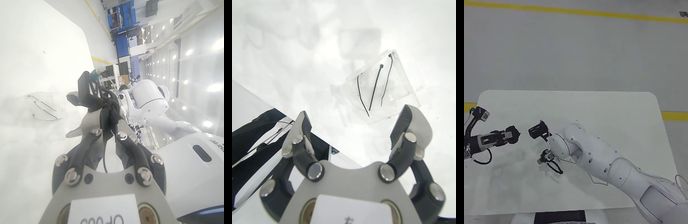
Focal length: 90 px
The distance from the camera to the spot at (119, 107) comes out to 0.24m.
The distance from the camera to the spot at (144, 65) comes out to 6.20m.
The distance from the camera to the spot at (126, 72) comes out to 3.14m.
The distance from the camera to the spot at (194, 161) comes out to 0.32m.
